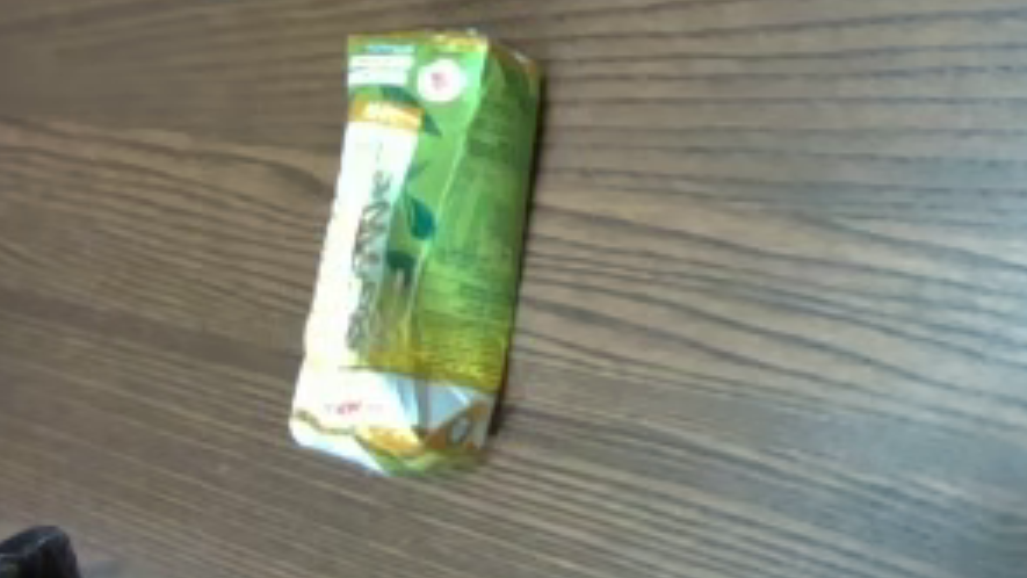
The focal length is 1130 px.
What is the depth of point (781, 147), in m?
0.342
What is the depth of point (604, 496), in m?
0.349
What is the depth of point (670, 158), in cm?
35.7
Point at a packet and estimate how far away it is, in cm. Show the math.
Position in the image: (412, 318)
Opposite edges: (385, 472), (454, 32)
Size in the image = sqrt((454 - 385)**2 + (472 - 32)**2) = 445 px
Physical size ~ 13.5 cm
Depth = focal length * physical size / size in the image = 1130 * 13.5 / 445 = 34.3 cm
